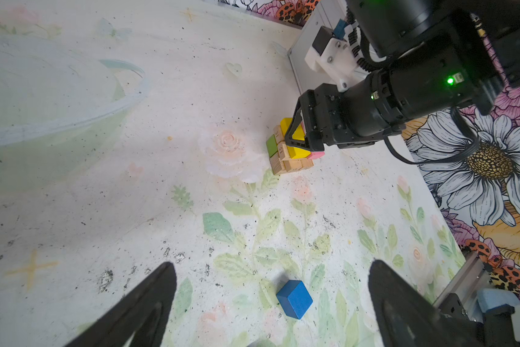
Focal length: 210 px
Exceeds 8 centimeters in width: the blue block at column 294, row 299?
No
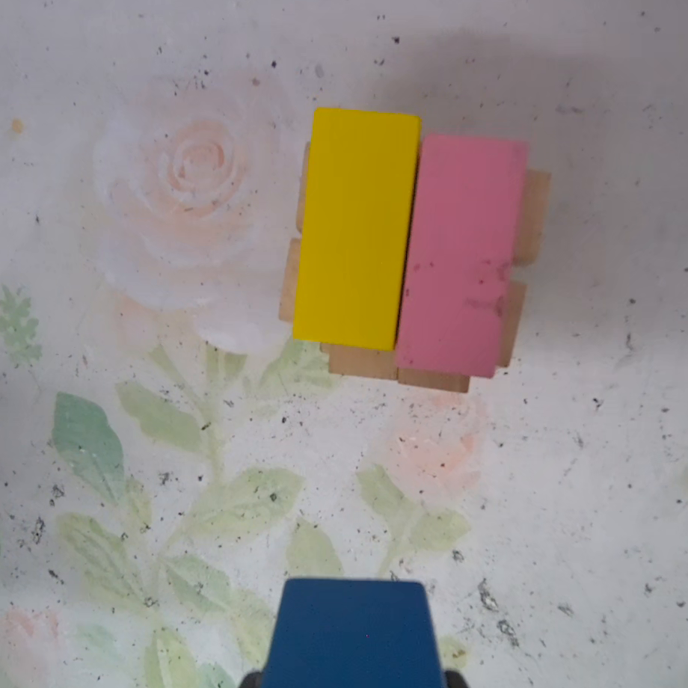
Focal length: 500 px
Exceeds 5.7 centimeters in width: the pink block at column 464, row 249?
No
